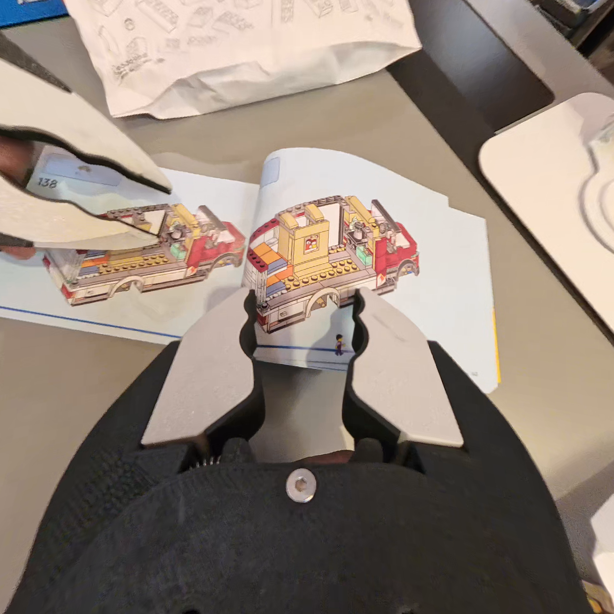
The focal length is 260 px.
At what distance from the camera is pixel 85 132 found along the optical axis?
0.129m

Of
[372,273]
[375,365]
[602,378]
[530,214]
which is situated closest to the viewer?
[375,365]

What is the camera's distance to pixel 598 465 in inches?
6.59

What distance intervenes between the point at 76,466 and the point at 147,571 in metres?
0.031

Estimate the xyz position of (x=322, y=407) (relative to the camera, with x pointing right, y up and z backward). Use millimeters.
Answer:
(10, -64, -165)

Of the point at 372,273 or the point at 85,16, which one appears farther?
the point at 85,16

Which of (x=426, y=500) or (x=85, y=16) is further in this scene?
(x=85, y=16)

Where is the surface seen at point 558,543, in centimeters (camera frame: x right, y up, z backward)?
(4.5, -4.2, -4.6)

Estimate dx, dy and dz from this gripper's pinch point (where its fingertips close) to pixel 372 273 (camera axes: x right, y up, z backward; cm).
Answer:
(3.9, 1.1, -0.6)

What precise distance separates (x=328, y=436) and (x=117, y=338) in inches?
5.83

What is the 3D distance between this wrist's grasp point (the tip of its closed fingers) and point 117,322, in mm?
124

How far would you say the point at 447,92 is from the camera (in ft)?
0.768

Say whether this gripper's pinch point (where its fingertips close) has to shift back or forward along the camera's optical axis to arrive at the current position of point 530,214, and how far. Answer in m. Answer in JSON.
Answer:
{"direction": "forward", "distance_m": 0.061}

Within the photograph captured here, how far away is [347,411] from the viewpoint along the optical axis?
7.4 cm

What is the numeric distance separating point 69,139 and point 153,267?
0.074 m

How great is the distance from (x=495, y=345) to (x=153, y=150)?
29.2 centimetres

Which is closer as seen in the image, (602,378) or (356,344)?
(356,344)

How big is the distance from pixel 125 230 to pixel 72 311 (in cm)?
6.9

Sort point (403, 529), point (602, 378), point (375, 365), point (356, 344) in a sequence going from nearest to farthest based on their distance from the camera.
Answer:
point (403, 529) < point (375, 365) < point (356, 344) < point (602, 378)

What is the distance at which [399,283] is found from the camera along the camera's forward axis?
0.160 meters

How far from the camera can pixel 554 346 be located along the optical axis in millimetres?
185

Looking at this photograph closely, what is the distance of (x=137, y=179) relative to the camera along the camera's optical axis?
0.494 ft

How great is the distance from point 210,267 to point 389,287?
11.9 centimetres

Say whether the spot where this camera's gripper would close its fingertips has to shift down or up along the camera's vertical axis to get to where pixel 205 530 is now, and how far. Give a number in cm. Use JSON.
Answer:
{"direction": "down", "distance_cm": 4.7}

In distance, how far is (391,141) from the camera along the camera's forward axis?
217 millimetres

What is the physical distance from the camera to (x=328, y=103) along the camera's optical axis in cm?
22.2

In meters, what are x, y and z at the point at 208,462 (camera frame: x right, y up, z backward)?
(-0.025, -0.040, -0.066)
